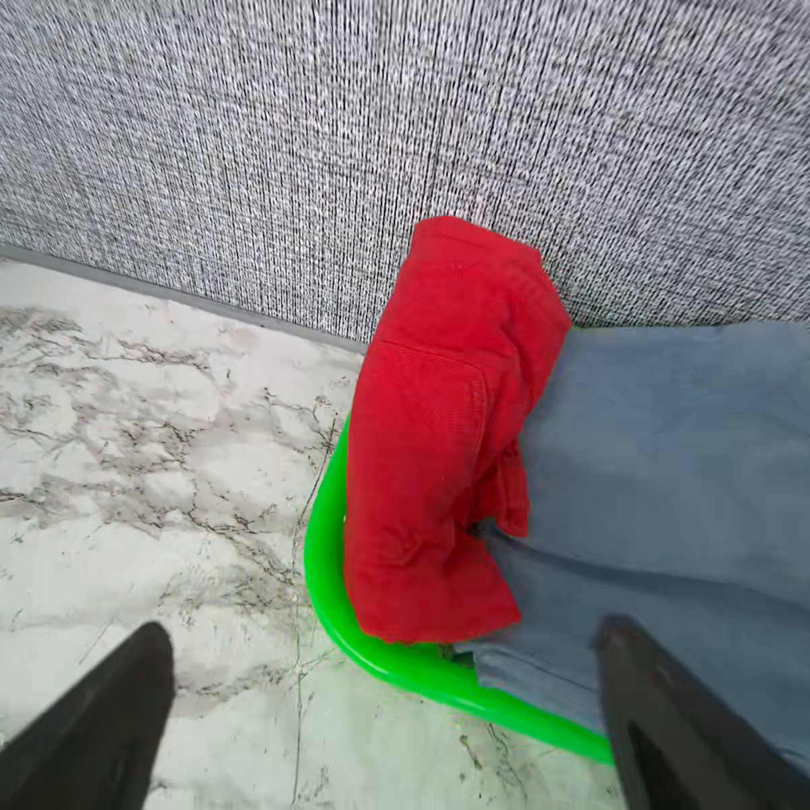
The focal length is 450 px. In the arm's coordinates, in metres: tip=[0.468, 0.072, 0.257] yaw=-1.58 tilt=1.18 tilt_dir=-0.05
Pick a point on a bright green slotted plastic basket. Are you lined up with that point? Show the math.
Bright green slotted plastic basket: pixel (322, 561)
Spot straight below the gripper: (351, 763)
Gap right in the picture ≈ -0.023 m
Gap up in the picture ≈ 0.077 m
Picture right, in the arm's axes = (cos(yaw), sin(yaw)) = (cos(-1.58), sin(-1.58)) = (-0.009, -1.000)
Picture up, in the arm's axes = (-sin(yaw), cos(yaw)) = (1.000, -0.009)
Move = gap right * picture right + gap up * picture up = -0.023 * (-0.009, -1.000) + 0.077 * (1.000, -0.009) = (0.077, 0.022) m
Goal = tip + move = (0.468, 0.072) + (0.077, 0.022) = (0.545, 0.094) m
Length of the move = sqrt(0.077^2 + 0.022^2) = 0.080 m
Lined up (within 0.02 m)? 0.080 >= 0.02, so no
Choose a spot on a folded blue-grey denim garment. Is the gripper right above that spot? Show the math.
Folded blue-grey denim garment: pixel (697, 491)
Spot straight below the gripper: (351, 763)
Gap right in the picture ≈ 0.225 m
Gap up in the picture ≈ 0.133 m
Picture right, in the arm's axes = (cos(yaw), sin(yaw)) = (cos(-1.58), sin(-1.58)) = (-0.009, -1.000)
Picture up, in the arm's axes = (-sin(yaw), cos(yaw)) = (1.000, -0.009)
Move = gap right * picture right + gap up * picture up = 0.225 * (-0.009, -1.000) + 0.133 * (1.000, -0.009) = (0.131, -0.226) m
Goal = tip + move = (0.468, 0.072) + (0.131, -0.226) = (0.599, -0.154) m
Length of the move = sqrt(0.131^2 + (-0.226)^2) = 0.261 m
Lined up (within 0.02 m)? 0.261 >= 0.02, so no
